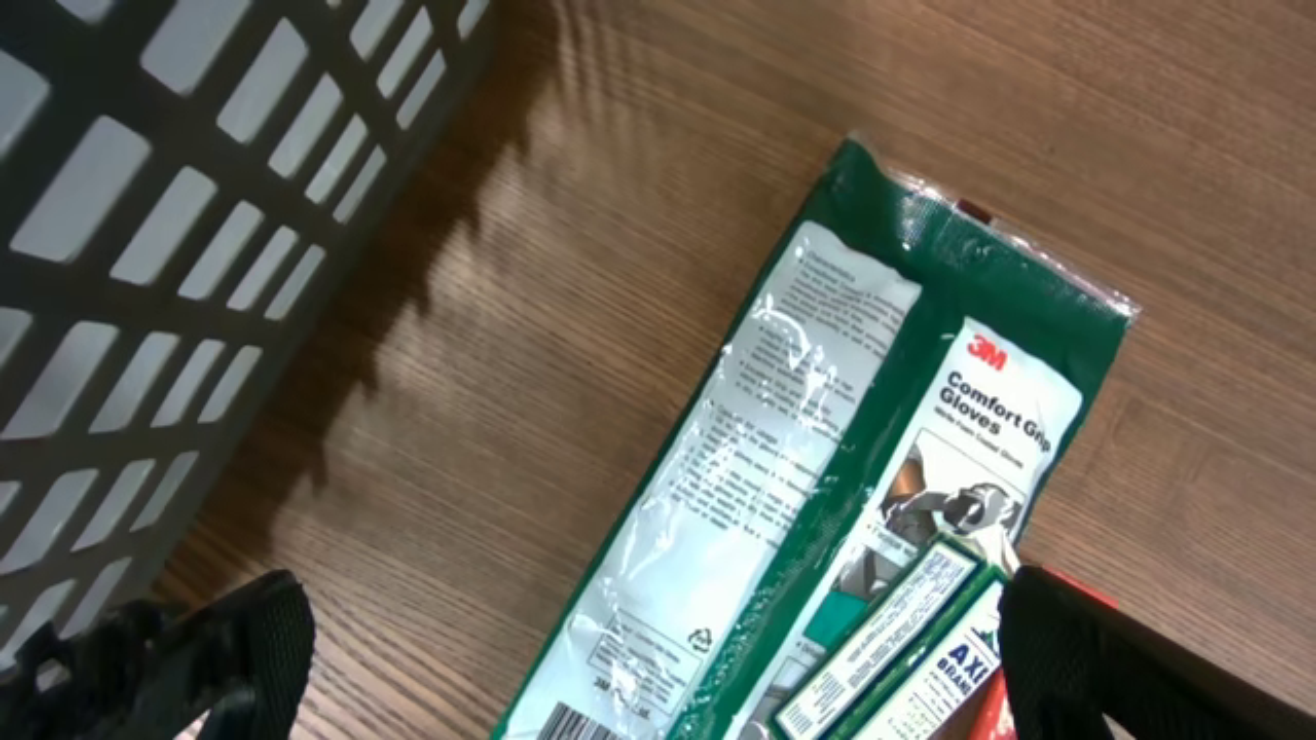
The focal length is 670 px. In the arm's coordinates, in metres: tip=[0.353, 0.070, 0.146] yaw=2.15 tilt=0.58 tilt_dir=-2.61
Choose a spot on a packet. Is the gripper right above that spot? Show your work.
Packet: pixel (706, 586)
Where the gripper would land: (645, 516)
Offset right in the image ≈ 0.022 m
Offset up in the image ≈ -0.024 m
Image right, in the arm's axes = (cos(yaw), sin(yaw)) = (cos(2.15), sin(2.15)) = (-0.547, 0.837)
Image up, in the arm's axes = (-sin(yaw), cos(yaw)) = (-0.837, -0.547)
Move = offset right * image right + offset up * image up = 0.022 * (-0.547, 0.837) + (-0.024) * (-0.837, -0.547) = (0.008, 0.032) m
Target = tip + move = (0.353, 0.070) + (0.008, 0.032) = (0.361, 0.102) m
Distance to move = sqrt(0.008^2 + 0.032^2) = 0.033 m
Lined up (within 0.02 m)? 0.033 >= 0.02, so no
